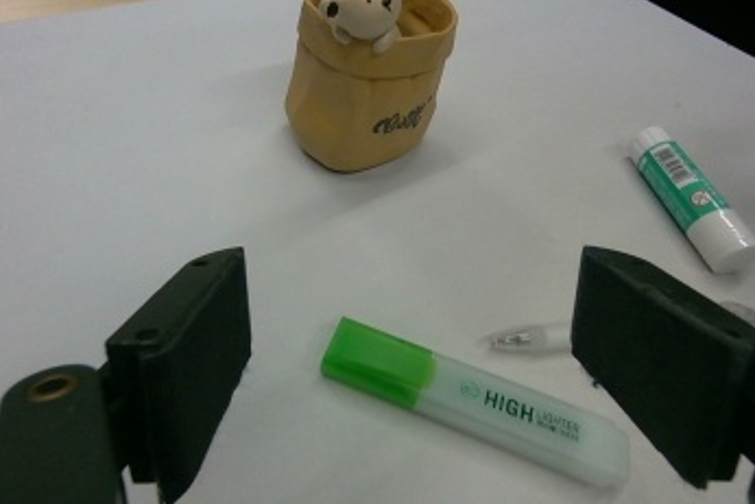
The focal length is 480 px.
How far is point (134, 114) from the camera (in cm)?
26.6
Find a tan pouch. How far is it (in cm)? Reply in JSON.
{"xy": [372, 73], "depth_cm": 21.6}
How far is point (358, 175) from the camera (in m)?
0.264
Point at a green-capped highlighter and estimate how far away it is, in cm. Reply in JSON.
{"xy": [474, 400], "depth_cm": 17.8}
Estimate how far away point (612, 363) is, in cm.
8.8
